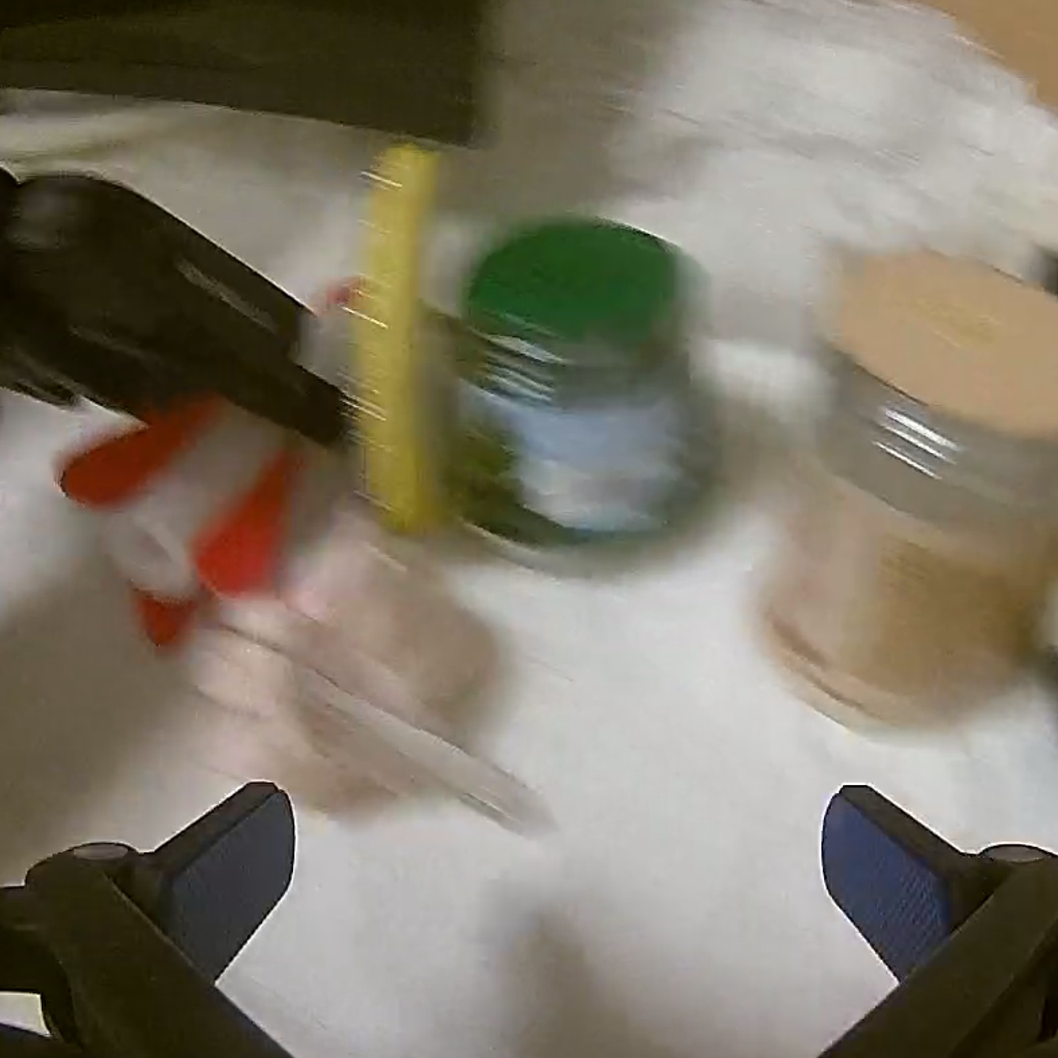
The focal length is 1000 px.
- Putting the green-lidded jar at (582,414) into the spot the tan-lidded jar at (971,426) currently occupies means moving it which way in the image, right or left?
- right
- If you guide a person facing the camera toward the tan-lidded jar at (971,426) by clock directions, with 12 straight ahead, is it closer to 9 o'clock or 3 o'clock?
- 9 o'clock
